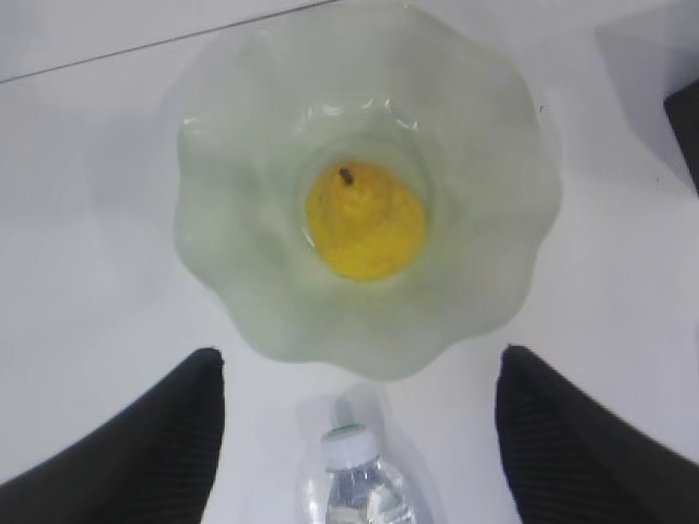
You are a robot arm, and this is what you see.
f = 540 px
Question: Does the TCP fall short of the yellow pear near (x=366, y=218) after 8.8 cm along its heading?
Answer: yes

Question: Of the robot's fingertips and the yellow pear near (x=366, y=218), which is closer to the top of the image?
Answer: the yellow pear near (x=366, y=218)

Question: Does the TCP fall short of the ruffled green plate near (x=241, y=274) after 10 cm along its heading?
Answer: yes

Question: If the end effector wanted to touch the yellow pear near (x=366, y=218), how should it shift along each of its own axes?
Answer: right by 0.6 cm, down by 2.4 cm, forward by 19.1 cm

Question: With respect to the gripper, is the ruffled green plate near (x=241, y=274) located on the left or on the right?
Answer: left

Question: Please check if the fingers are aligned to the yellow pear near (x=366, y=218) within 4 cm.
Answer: yes

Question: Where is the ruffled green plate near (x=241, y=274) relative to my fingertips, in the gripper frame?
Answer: left by 7.4 cm, down by 7.1 cm, forward by 21.7 cm

